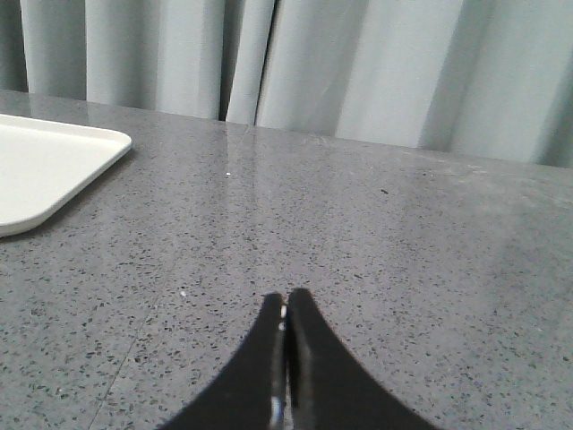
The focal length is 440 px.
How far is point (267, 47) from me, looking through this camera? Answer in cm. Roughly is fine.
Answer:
59 centimetres
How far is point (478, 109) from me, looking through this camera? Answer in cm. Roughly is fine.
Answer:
63 centimetres
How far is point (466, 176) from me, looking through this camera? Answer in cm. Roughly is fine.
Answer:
54 centimetres
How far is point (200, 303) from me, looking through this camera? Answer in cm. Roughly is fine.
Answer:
25 centimetres
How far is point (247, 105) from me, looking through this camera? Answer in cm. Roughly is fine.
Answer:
62 centimetres
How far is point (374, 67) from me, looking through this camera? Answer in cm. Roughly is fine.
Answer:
61 centimetres
